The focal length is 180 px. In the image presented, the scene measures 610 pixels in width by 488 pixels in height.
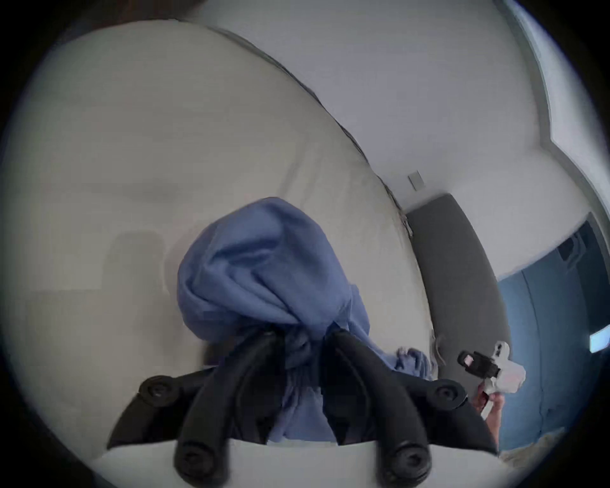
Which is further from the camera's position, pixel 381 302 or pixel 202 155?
pixel 381 302

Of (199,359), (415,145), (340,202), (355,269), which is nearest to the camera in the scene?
(199,359)

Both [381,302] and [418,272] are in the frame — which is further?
[418,272]

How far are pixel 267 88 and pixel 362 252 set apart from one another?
1.766ft

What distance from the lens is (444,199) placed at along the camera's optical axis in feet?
3.881

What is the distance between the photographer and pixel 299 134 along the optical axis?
404 millimetres

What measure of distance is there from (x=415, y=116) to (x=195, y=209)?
51.43 inches

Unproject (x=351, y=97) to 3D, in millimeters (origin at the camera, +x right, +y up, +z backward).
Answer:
(271, 867, -813)

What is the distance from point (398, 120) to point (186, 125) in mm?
1206

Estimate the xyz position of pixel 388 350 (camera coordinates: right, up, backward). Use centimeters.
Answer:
(17.7, -22.6, -31.6)

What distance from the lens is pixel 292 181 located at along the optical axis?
0.286m

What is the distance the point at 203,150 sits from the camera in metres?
0.172

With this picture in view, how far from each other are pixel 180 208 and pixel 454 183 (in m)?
1.756

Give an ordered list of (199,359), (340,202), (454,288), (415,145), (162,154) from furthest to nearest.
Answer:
(415,145) → (454,288) → (340,202) → (162,154) → (199,359)

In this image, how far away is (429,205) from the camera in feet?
4.202

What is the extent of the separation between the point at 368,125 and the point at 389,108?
0.190 m

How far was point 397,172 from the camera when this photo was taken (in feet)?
3.869

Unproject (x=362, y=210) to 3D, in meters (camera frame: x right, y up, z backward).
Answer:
(0.171, 0.101, -0.515)

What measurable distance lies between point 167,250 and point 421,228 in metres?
1.544

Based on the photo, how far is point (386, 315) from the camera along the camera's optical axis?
0.366 metres

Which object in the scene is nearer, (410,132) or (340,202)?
(340,202)

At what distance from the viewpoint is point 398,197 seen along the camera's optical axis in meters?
1.354

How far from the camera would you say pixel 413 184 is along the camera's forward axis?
4.026 ft
